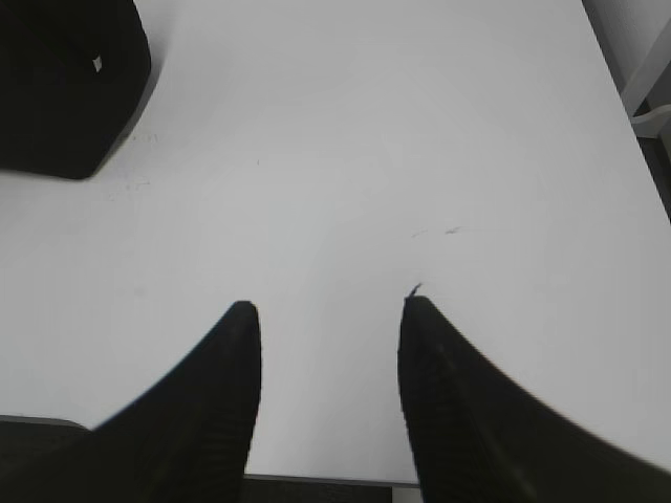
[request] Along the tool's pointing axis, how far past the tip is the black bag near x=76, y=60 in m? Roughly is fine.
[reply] About 0.32 metres, forward only.
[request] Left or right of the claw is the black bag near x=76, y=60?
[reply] Pretty sure it's left.
